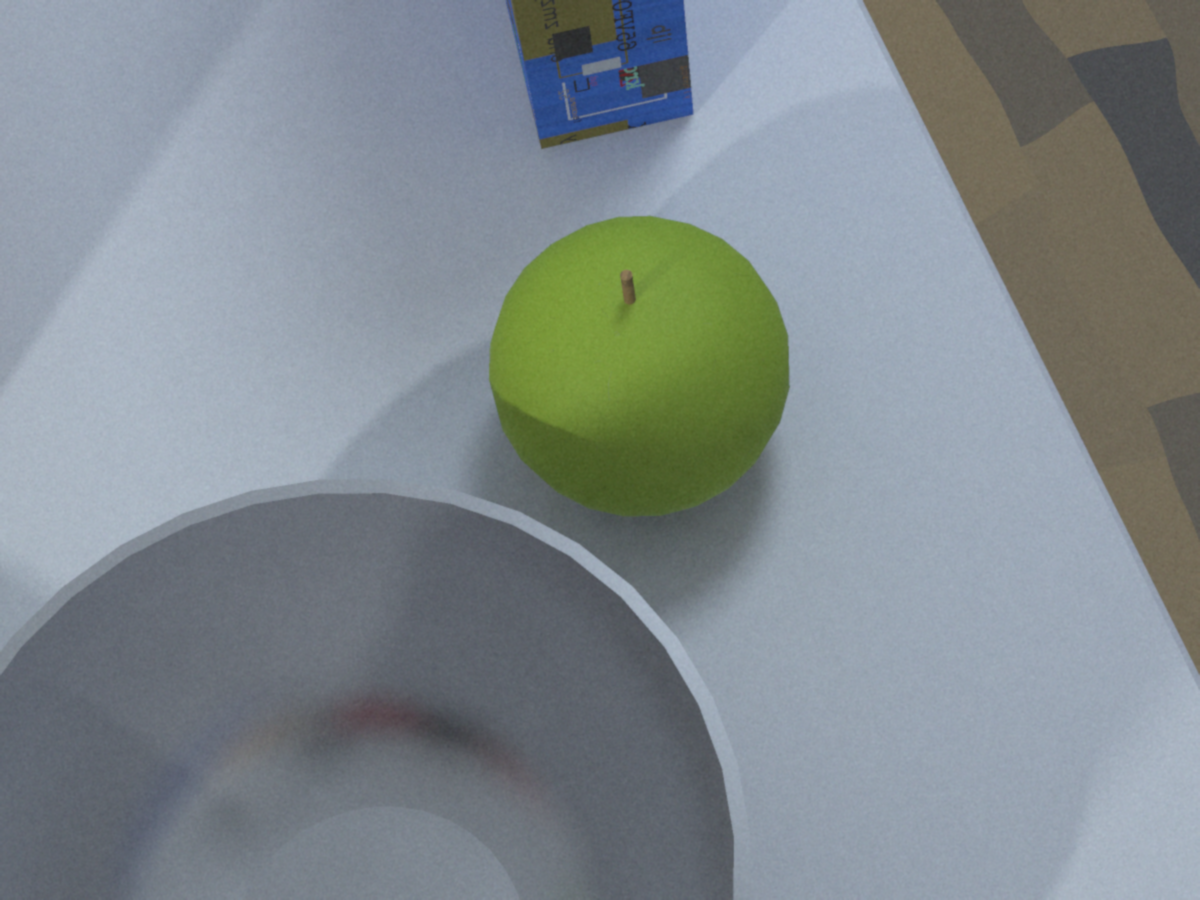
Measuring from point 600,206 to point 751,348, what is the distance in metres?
0.09

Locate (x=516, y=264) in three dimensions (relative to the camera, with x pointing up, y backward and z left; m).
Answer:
(0.044, -0.582, 0.020)

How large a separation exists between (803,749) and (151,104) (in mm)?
230

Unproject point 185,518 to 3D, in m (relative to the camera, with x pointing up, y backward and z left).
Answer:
(-0.013, -0.486, 0.082)

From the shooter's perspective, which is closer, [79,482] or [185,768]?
[185,768]

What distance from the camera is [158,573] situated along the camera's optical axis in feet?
1.62

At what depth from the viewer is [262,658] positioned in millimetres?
517

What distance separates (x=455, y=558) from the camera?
19.64 inches

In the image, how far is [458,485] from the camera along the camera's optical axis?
1.833 feet

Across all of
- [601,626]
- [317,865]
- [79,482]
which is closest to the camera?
[601,626]

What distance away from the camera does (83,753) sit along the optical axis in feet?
1.65

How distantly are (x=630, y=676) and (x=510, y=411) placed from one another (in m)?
0.07

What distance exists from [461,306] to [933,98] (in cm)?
88.7

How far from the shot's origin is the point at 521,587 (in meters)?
0.50

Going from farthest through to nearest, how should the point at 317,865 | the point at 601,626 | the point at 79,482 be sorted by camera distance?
the point at 79,482, the point at 317,865, the point at 601,626

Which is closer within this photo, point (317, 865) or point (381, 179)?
point (317, 865)

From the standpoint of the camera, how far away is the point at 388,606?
512mm

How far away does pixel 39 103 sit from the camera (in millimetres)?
613

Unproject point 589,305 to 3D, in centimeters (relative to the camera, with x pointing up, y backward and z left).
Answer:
(3.0, -50.8, 0.2)

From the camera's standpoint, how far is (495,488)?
55.8 cm

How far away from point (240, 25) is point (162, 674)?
18.8 centimetres

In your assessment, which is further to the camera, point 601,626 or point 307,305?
point 307,305

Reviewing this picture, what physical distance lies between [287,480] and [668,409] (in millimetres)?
104
